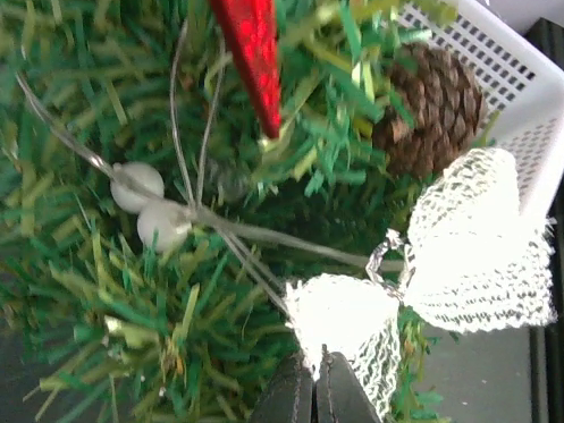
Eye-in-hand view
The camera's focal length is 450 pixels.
What is the distance between the camera and the spot at (502,251) (cm)? Return JSON.
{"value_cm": 11.1}
The spot at (525,345) — depth (cm)? Return JSON.
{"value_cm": 39.0}
What is the depth separation between the spot at (533,171) and the spot at (554,109), the farther of the two (cm)? Return JSON.
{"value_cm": 5.8}
If I'm looking through this camera, how far away is the spot at (486,77) (cm)? Return JSON.
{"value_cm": 45.3}
Estimate the camera's range to the spot at (436,273). Report lengths in cm. Return JSON.
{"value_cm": 10.9}
The spot at (554,109) is how far from the spot at (436,273) (cm)? Return JSON.
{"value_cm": 39.8}
How far is the spot at (522,129) from me, looking through this camera (cm)? Return JSON.
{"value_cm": 44.0}
